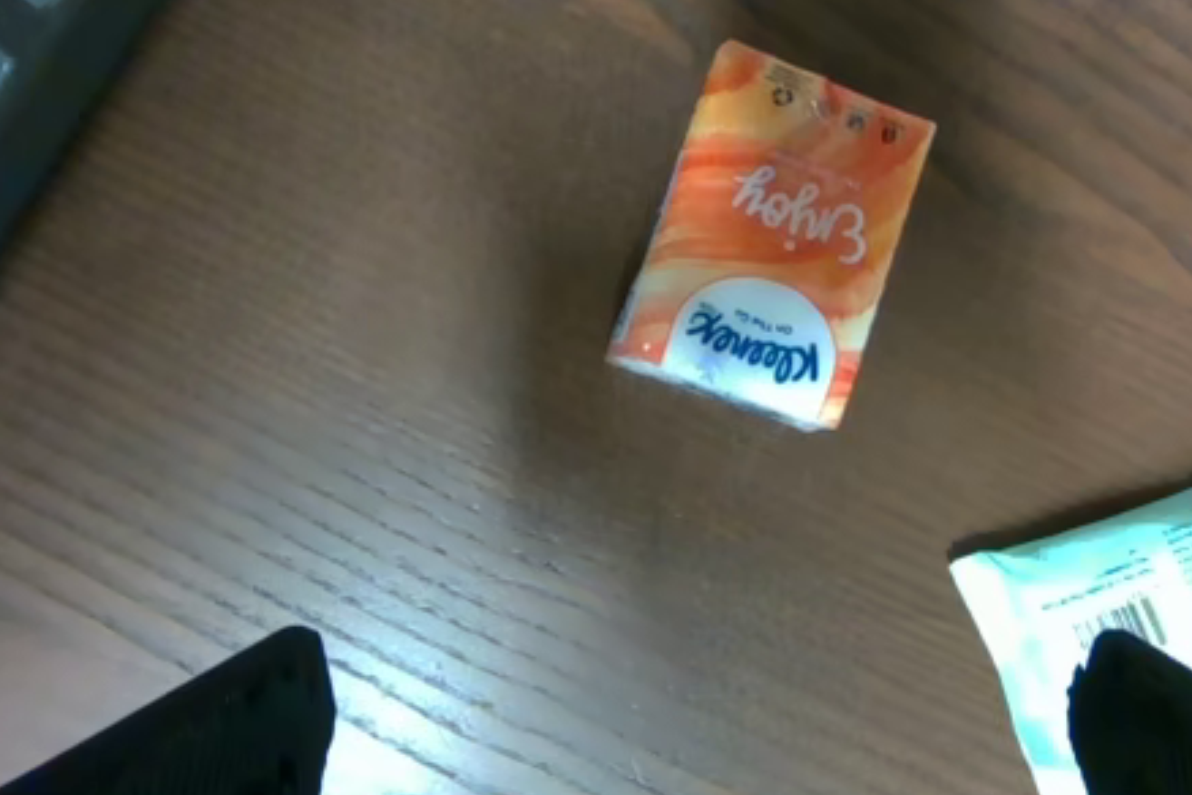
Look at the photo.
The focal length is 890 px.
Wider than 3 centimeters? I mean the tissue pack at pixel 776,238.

Yes.

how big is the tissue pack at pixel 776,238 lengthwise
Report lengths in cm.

7.4 centimeters.

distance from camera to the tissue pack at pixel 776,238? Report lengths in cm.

19.2 centimeters.

